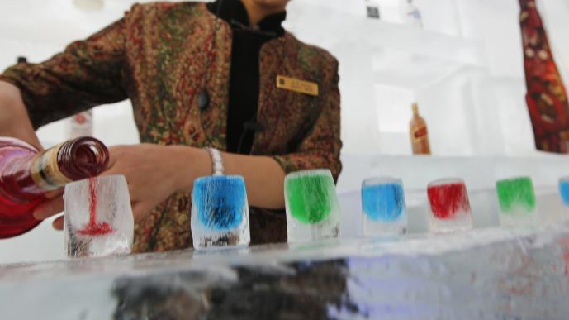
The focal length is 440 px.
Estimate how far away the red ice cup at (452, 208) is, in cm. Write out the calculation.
Endpoints: (449, 178), (449, 232)
Actual size ≈ 8.8 cm
Size in pixels = 232 - 178 = 54 px
Distance = focal length × actual size / size in pixels = 440 × 8.8 / 54 = 71.7 cm
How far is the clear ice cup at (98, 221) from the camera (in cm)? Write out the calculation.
Endpoints: (100, 176), (99, 257)
Actual size ≈ 7.8 cm
Size in pixels = √((100 - 99)² + (257 - 176)²) = 81 px
Distance = focal length × actual size / size in pixels = 440 × 7.8 / 81 = 42.4 cm
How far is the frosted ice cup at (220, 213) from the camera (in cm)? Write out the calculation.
Endpoints: (220, 175), (220, 249)
Actual size ≈ 8.0 cm
Size in pixels = 249 - 175 = 74 px
Distance = focal length × actual size / size in pixels = 440 × 8.0 / 74 = 47.6 cm
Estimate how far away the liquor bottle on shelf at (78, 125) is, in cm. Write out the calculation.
Endpoints: (91, 109), (67, 137)
Actual size ≈ 11.2 cm
Size in pixels = √((91 - 67)² + (137 - 109)²) = 37 px
Distance = focal length × actual size / size in pixels = 440 × 11.2 / 37 = 133.2 cm
